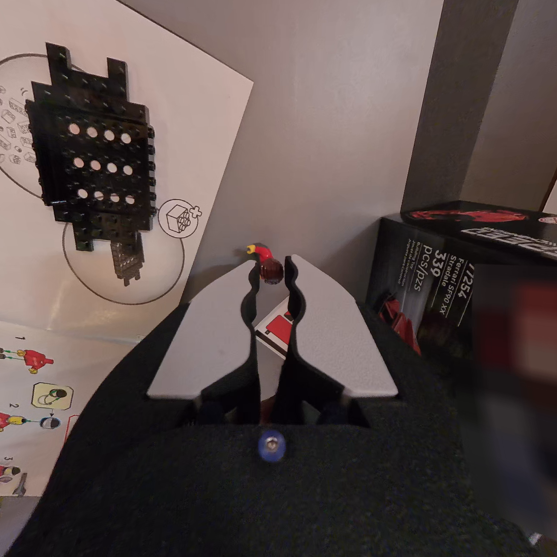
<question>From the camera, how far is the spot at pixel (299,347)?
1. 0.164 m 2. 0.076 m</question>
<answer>2. 0.076 m</answer>
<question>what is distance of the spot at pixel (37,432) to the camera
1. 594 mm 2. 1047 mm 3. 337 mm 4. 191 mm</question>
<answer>4. 191 mm</answer>
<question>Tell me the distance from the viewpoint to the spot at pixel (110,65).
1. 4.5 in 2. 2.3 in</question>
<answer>1. 4.5 in</answer>
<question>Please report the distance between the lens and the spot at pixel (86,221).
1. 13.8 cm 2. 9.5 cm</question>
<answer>1. 13.8 cm</answer>
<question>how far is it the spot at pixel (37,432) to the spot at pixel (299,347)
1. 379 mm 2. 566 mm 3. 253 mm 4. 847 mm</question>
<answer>3. 253 mm</answer>
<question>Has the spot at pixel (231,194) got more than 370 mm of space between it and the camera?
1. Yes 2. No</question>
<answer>2. No</answer>
